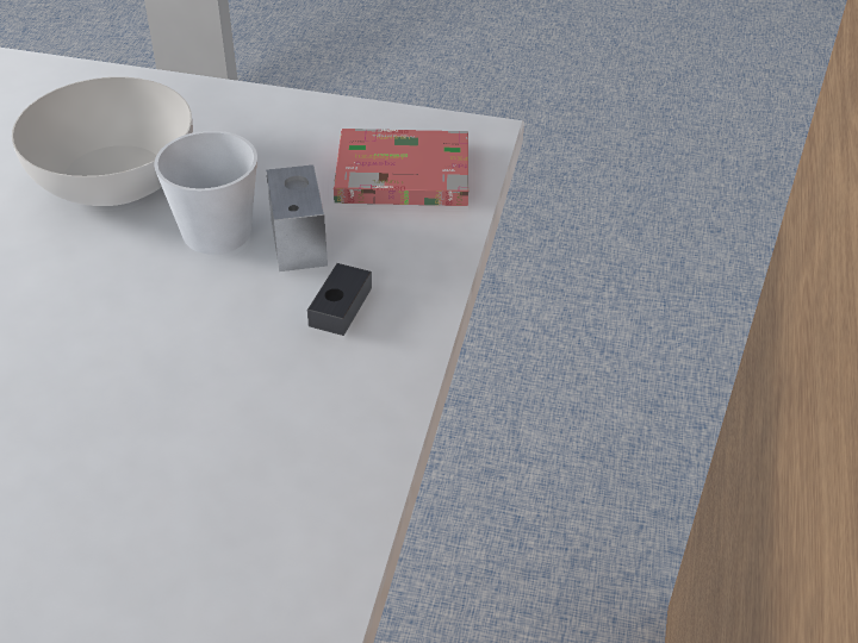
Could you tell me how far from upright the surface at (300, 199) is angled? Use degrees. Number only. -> 89
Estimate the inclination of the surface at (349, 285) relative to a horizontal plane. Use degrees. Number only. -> 0
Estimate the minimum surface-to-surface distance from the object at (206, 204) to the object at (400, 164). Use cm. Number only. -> 8
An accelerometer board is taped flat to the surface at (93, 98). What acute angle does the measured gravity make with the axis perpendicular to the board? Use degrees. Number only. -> 76
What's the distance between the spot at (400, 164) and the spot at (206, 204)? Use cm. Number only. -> 20
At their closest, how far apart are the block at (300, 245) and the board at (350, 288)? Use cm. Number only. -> 2
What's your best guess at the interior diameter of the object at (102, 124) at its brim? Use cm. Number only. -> 16
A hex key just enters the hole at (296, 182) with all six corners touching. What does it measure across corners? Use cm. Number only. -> 2
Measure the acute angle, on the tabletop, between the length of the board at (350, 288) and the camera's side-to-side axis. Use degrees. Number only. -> 70
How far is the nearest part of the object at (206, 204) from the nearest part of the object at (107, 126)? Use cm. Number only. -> 1
